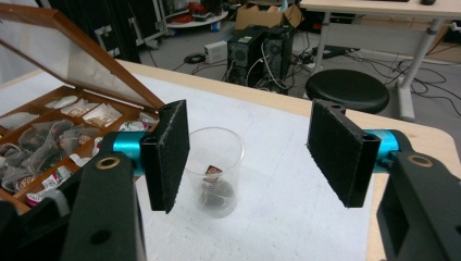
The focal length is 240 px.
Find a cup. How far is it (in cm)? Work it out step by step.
Position in the image: (216, 152)
Opposite edges: (207, 215), (219, 128)
Apparent size = sqrt((219 - 207)**2 + (215 - 128)**2) = 88 px
Physical size ~ 10.4 cm
Distance from the camera = focal length * physical size / apparent size = 240 * 10.4 / 88 = 28.4 cm
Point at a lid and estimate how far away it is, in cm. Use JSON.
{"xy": [40, 35], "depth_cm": 25.2}
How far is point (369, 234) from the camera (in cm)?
26.1
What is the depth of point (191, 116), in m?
0.440
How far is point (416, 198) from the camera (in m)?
0.057
